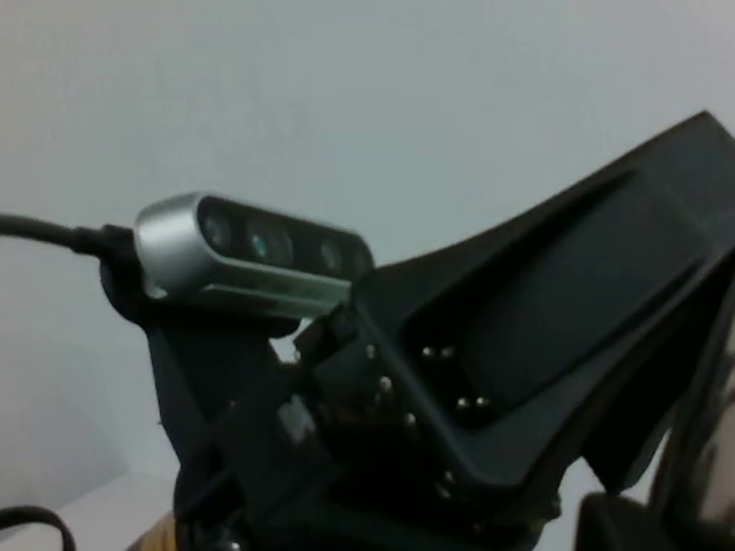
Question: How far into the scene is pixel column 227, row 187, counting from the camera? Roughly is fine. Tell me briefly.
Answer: About 86 centimeters from the camera.

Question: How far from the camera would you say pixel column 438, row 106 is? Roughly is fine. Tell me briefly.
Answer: Maybe 70 centimeters.

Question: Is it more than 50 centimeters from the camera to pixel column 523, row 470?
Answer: Nope.

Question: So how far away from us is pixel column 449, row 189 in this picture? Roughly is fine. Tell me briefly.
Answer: Maybe 72 centimeters.

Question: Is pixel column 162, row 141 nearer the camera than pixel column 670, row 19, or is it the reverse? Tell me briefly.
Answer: It's pixel column 670, row 19.

